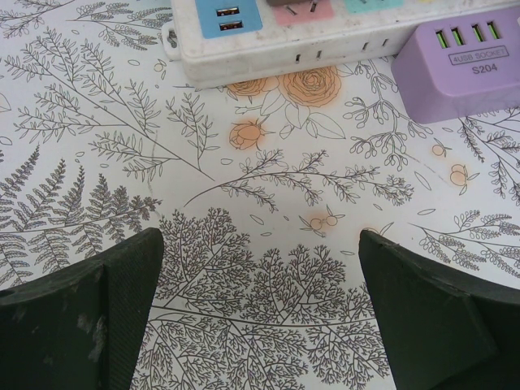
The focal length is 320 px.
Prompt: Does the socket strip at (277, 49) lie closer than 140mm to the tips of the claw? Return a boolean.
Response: True

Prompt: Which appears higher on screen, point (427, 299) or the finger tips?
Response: The finger tips

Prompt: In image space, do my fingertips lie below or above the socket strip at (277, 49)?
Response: Below

